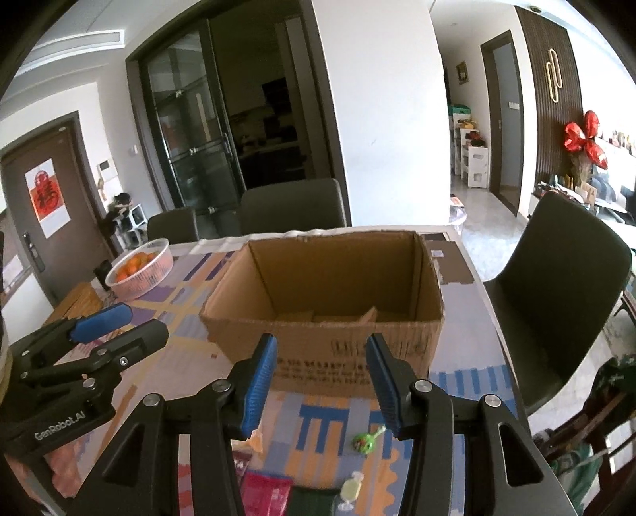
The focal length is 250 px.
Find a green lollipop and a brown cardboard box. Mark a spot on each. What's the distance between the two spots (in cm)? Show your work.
Green lollipop: at (363, 443), depth ≈ 20.7 cm
Brown cardboard box: at (318, 293), depth ≈ 36.3 cm
Gap in the image plane ≈ 15.4 cm
Depth gap = 36.3 − 20.7 = 15.6 cm
Straight-line distance = √(gap in the image plane² + depth gap²) = √(15.4² + 15.6²) = 21.9 cm
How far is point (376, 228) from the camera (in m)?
0.618
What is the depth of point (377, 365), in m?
0.093
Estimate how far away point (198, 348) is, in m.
0.383
